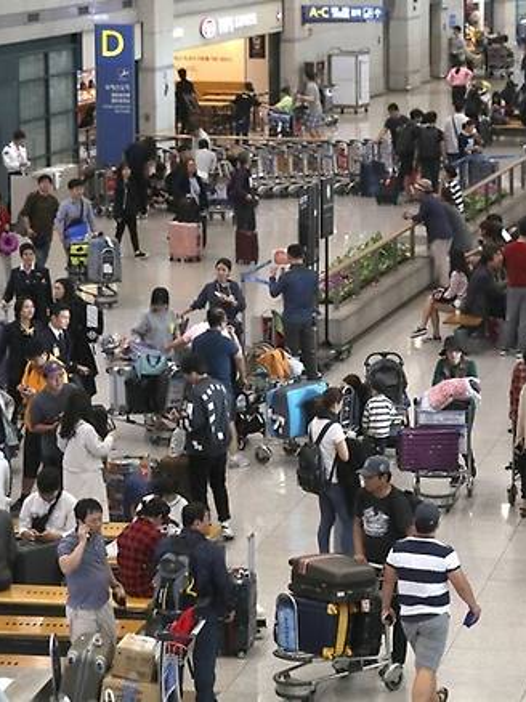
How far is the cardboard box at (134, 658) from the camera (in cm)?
1347.7
